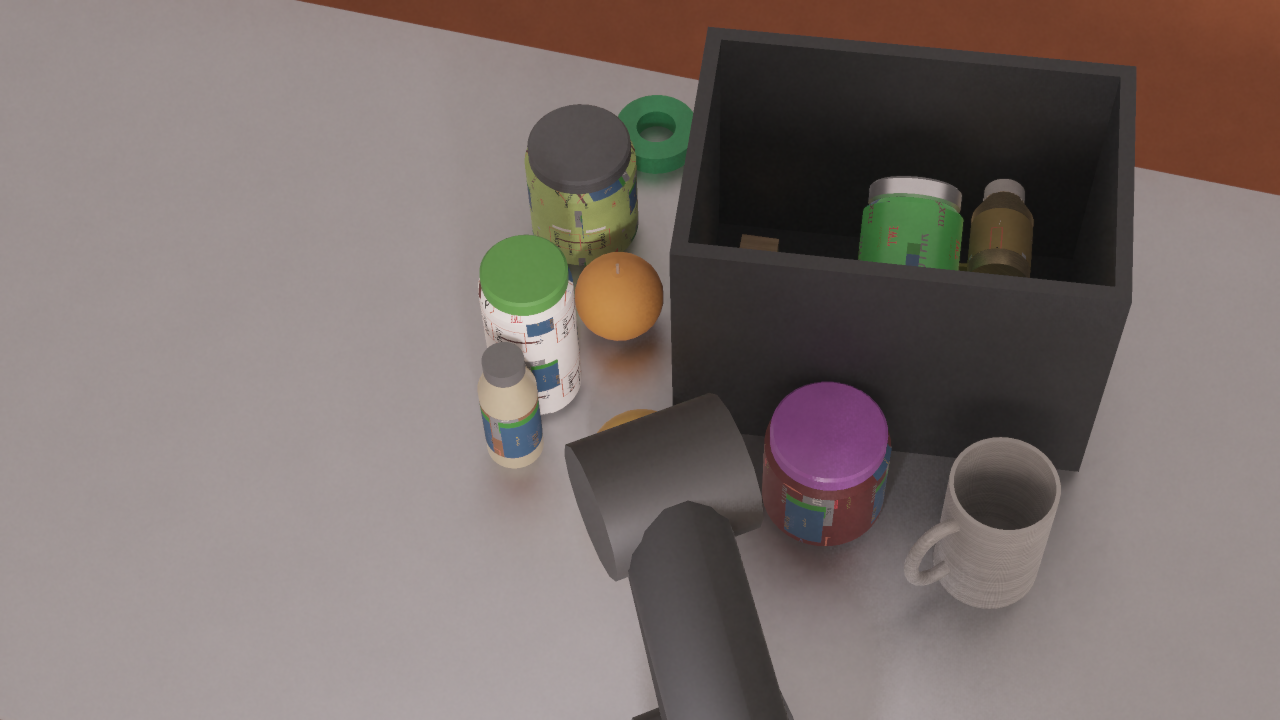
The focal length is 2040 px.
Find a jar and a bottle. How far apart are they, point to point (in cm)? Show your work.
Jar: at (582, 182), depth ≈ 151.9 cm
Bottle: at (1001, 232), depth ≈ 145.8 cm
Difference in the image plane ≈ 30.4 cm
Depth difference = 151.9 - 145.8 = 6.1 cm
Total distance = √(difference in the image plane² + depth difference²) = √(30.4² + 6.1²) = 31.0 cm
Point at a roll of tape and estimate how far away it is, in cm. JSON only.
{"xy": [660, 116], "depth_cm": 167.0}
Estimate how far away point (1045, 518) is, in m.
1.349
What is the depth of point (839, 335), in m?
1.392
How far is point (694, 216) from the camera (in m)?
1.376
